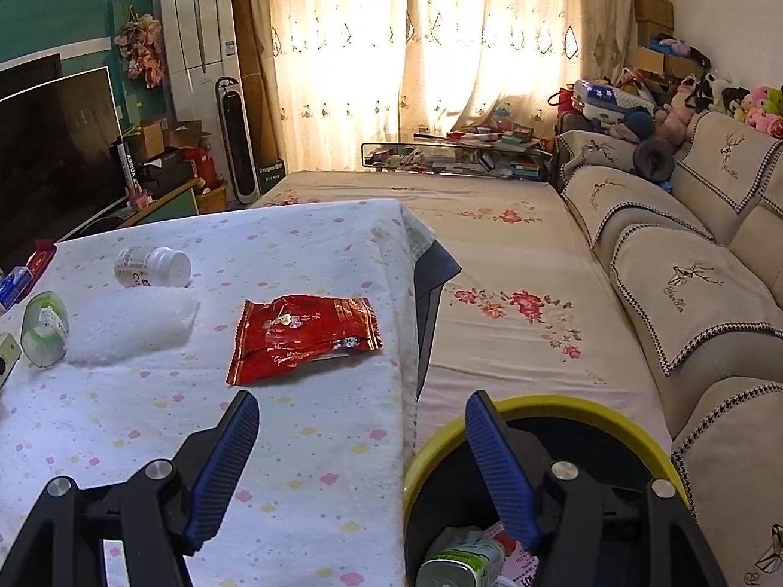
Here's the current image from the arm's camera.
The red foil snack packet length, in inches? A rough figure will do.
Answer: 4 inches
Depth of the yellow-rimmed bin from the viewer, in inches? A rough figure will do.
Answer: 9 inches
